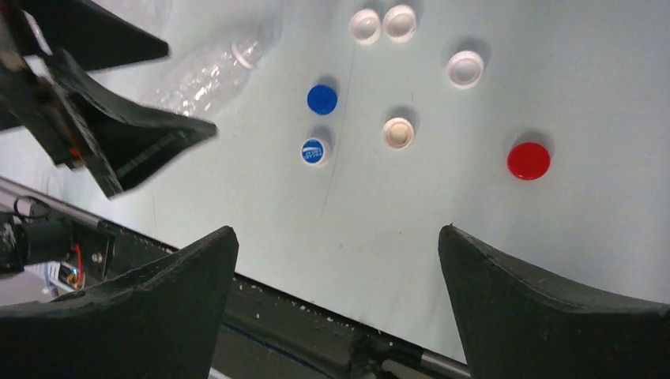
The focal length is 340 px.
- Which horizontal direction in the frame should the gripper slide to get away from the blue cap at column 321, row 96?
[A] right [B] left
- A
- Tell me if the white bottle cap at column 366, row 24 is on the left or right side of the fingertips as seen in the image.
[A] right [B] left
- A
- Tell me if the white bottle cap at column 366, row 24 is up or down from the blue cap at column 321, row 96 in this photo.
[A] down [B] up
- B
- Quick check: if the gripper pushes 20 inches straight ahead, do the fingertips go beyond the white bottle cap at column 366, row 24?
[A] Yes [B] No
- A
